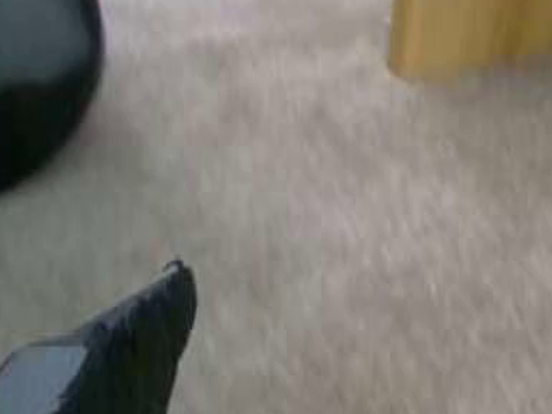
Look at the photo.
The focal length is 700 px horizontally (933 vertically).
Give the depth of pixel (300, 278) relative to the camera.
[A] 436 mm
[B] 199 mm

[A]

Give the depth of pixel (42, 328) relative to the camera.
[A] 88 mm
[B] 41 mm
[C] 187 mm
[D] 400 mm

[D]

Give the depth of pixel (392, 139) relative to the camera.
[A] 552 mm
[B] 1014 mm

[A]

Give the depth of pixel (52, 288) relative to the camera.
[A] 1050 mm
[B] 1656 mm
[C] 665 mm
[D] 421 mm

[D]

